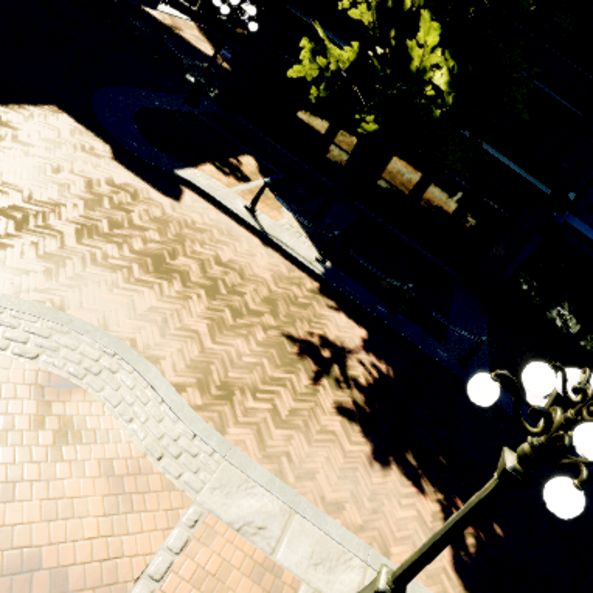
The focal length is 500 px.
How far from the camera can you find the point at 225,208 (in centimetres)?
1109

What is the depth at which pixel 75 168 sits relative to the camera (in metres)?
9.36

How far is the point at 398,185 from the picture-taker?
51.8 ft

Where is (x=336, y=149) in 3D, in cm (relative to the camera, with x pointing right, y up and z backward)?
(135, 490, -1610)

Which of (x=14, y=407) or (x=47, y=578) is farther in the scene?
(x=14, y=407)

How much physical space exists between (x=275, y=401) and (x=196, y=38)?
22.5 m

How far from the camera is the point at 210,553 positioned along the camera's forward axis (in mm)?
5088

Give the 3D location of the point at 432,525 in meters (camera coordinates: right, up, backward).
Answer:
(1.92, -3.16, -6.99)

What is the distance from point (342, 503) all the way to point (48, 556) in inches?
131

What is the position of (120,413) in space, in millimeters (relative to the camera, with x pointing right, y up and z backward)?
(-1881, -1250, -5842)

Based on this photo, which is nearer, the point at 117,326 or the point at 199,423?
the point at 199,423

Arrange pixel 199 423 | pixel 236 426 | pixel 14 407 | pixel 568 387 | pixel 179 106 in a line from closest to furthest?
pixel 568 387 < pixel 14 407 < pixel 199 423 < pixel 236 426 < pixel 179 106

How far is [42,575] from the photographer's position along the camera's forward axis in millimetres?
4330

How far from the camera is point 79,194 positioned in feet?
28.9

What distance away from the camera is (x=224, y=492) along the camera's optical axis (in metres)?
5.63

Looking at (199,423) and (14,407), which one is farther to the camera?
(199,423)

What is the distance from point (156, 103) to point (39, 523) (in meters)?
11.9

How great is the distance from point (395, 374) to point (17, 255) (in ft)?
21.1

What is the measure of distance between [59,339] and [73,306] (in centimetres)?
68

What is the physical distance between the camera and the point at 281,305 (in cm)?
939

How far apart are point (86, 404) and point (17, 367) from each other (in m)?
0.80

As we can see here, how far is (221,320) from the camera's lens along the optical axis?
812 cm

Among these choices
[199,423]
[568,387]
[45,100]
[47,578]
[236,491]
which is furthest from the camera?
[45,100]
